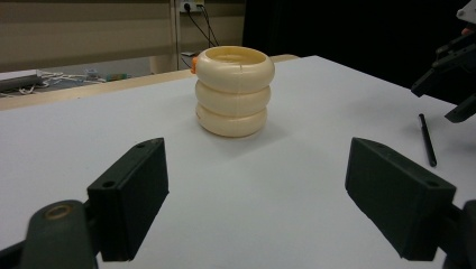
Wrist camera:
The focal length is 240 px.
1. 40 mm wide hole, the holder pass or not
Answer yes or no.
no
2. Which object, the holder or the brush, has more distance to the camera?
Probably the brush.
